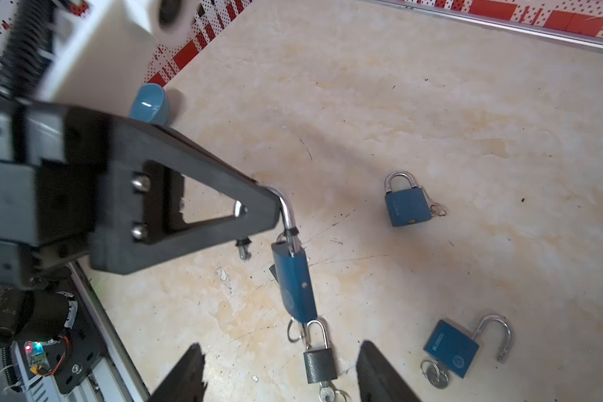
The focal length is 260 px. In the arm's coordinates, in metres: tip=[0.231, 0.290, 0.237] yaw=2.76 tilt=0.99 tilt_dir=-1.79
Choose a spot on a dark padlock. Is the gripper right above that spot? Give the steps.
Dark padlock: pixel (318, 359)
Spot straight below the gripper: (325, 364)
Offset right in the image ≈ -0.008 m
Offset up in the image ≈ 0.006 m
Image right, in the arm's axes = (cos(yaw), sin(yaw)) = (cos(2.76), sin(2.76)) = (-0.928, 0.372)
Image up, in the arm's axes = (-sin(yaw), cos(yaw)) = (-0.372, -0.928)
Move = offset right * image right + offset up * image up = -0.008 * (-0.928, 0.372) + 0.006 * (-0.372, -0.928) = (0.005, -0.009) m
Goal = tip + move = (0.231, 0.290) + (0.005, -0.009) = (0.236, 0.281) m
Distance to move = sqrt(0.005^2 + (-0.009)^2) = 0.010 m
Lined up (within 0.02 m)? 0.010 < 0.02, so yes
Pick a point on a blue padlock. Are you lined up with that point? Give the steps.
Blue padlock: pixel (411, 208)
Spot straight below the gripper: (325, 364)
Offset right in the image ≈ 0.119 m
Offset up in the image ≈ 0.155 m
Image right, in the arm's axes = (cos(yaw), sin(yaw)) = (cos(2.76), sin(2.76)) = (-0.928, 0.372)
Image up, in the arm's axes = (-sin(yaw), cos(yaw)) = (-0.372, -0.928)
Move = offset right * image right + offset up * image up = 0.119 * (-0.928, 0.372) + 0.155 * (-0.372, -0.928) = (-0.168, -0.100) m
Goal = tip + move = (0.231, 0.290) + (-0.168, -0.100) = (0.063, 0.190) m
Distance to move = sqrt((-0.168)^2 + (-0.100)^2) = 0.196 m
Lined up (within 0.02 m)? 0.196 >= 0.02, so no
